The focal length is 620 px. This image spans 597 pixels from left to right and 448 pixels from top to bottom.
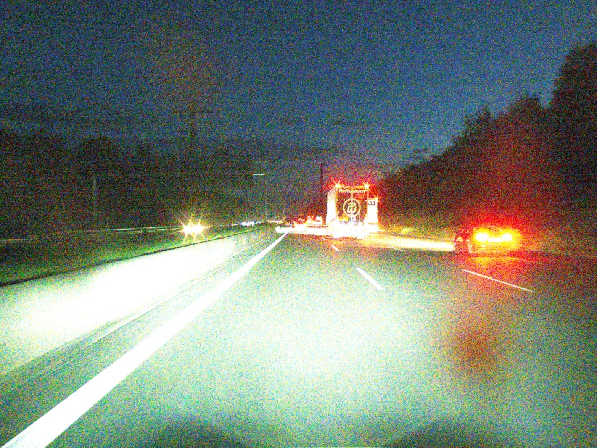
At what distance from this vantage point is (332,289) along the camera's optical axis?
14311 mm

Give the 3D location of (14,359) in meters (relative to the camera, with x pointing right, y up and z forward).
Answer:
(-2.90, -1.32, 6.38)

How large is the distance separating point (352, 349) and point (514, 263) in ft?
58.3

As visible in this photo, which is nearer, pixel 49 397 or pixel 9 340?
pixel 49 397

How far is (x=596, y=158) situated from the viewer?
46459mm

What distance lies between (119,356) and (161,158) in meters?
73.9

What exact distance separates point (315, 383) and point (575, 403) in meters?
2.33

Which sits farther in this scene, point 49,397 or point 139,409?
point 49,397

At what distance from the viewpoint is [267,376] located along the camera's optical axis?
621 centimetres

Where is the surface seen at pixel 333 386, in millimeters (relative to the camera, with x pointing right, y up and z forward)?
(331, -1466, 5828)

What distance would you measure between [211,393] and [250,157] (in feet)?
243

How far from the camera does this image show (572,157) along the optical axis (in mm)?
47534

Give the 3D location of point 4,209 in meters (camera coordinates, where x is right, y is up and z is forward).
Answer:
(-26.96, 1.25, 57.17)

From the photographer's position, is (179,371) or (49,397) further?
(179,371)

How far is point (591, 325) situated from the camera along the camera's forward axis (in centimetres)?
942

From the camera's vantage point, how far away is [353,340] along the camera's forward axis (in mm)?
8169

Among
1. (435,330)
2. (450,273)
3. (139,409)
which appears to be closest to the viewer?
(139,409)

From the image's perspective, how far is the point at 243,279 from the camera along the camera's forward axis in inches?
644

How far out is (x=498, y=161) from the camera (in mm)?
77842

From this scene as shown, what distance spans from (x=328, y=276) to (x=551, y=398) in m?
12.0

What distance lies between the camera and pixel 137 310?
10776 millimetres

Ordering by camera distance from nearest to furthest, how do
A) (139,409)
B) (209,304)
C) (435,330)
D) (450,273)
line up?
(139,409) < (435,330) < (209,304) < (450,273)

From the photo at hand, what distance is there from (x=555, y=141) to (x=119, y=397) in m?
58.4
